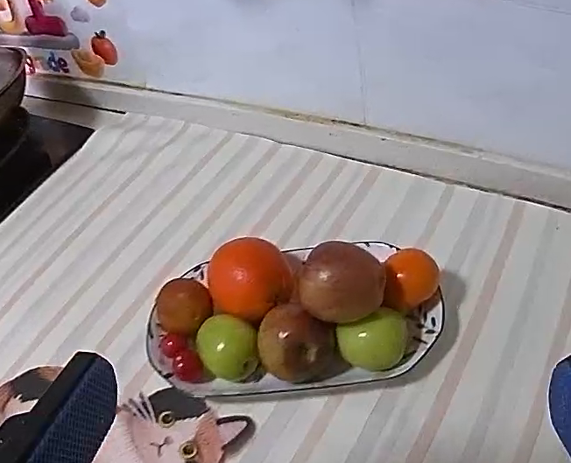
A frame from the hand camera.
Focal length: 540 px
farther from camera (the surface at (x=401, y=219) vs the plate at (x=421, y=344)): surface at (x=401, y=219)
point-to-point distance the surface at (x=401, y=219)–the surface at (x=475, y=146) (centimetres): 11.9
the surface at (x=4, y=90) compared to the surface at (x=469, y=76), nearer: surface at (x=469, y=76)
